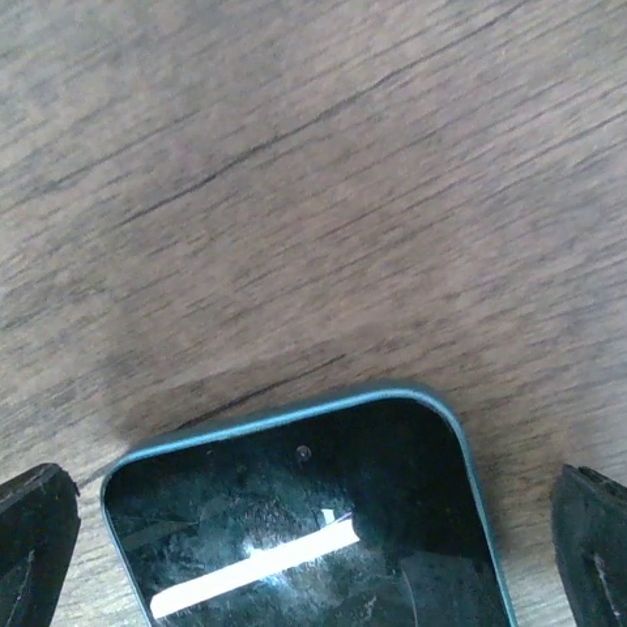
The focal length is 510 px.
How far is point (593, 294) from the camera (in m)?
0.092
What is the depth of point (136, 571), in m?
0.102
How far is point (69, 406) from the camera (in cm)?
10.7
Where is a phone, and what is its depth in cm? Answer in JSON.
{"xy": [329, 510], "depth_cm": 9.4}
